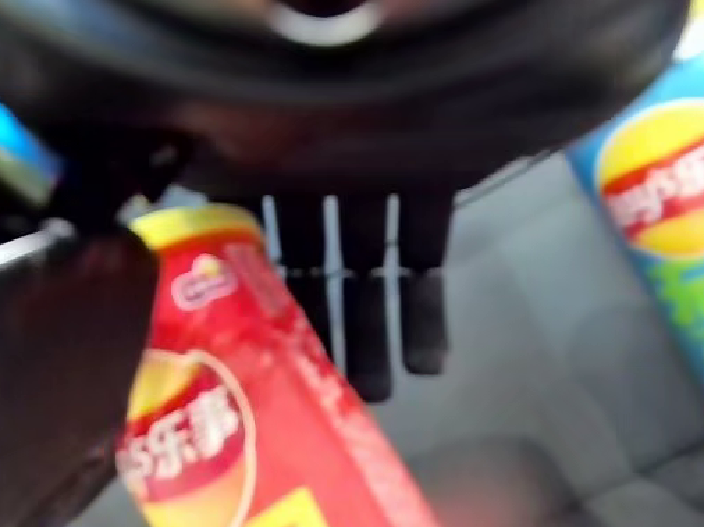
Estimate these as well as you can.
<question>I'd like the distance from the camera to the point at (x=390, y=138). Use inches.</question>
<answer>2.5 inches.</answer>
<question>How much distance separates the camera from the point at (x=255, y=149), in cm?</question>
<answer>6.6 centimeters.</answer>
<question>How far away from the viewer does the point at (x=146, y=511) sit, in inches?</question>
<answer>3.1 inches.</answer>
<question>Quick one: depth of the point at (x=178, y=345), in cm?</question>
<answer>7.7 centimeters.</answer>
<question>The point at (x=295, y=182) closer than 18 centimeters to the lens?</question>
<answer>Yes.</answer>
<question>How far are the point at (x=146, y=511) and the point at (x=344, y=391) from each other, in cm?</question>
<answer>4.4 centimeters.</answer>
